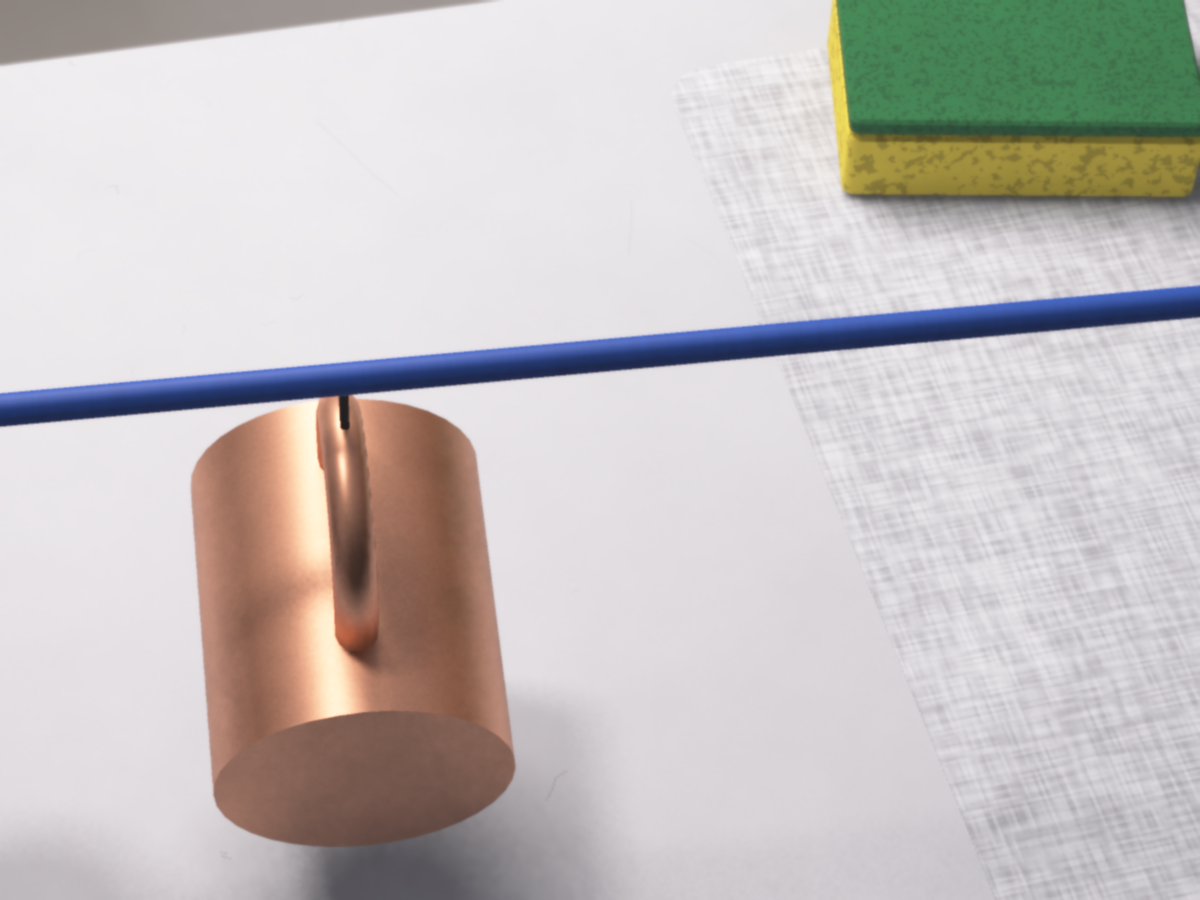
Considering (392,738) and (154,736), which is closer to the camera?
(392,738)

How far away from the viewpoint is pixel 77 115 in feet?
3.32

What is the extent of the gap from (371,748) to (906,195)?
0.32 m

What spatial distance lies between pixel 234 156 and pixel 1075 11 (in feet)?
0.84

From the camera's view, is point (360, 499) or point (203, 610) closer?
point (360, 499)

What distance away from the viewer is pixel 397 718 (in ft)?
2.46

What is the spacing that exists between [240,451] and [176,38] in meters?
1.61

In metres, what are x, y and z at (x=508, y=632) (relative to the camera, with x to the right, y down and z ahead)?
(-0.024, 0.048, 0.892)

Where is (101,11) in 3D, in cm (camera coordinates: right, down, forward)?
(-35.1, -30.8, 237.6)

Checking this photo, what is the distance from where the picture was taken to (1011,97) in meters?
0.99

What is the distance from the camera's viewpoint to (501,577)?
904 millimetres

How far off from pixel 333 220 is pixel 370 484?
0.744 feet

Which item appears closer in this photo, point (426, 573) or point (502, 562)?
point (426, 573)

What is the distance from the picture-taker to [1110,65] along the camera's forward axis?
3.268 feet

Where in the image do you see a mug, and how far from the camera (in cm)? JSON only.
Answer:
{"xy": [348, 626], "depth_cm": 74.2}

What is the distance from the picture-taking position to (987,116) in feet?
3.22

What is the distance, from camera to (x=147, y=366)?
3.111ft

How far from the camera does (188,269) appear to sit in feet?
3.19
